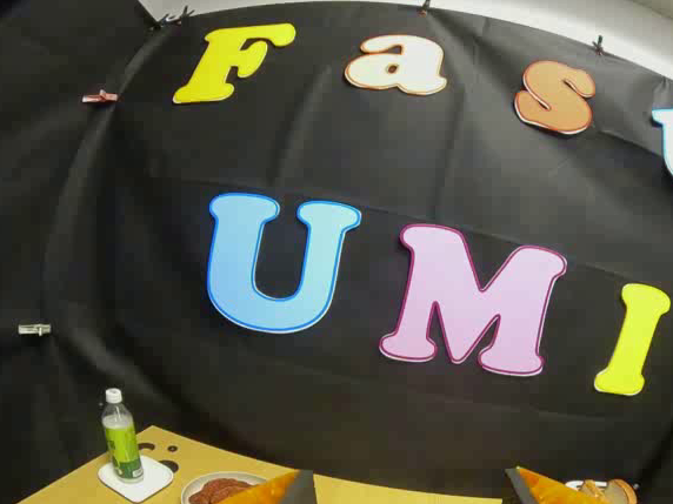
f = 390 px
how far apart the surface at [240, 126] and the surface at [312, 207]
Use cm. Digits only.
31.6
Please report the distance between the lens and the surface at [395, 38]. Use cm. Digits only.
83.1
What's the camera's distance to the surface at [312, 207] in cm? Digits only.
82.1
At what distance from the camera does the surface at [240, 126] appear in cm? Digits only.
88.0
How far from the camera would you say the surface at [507, 308] is in cm? Digits only.
71.9
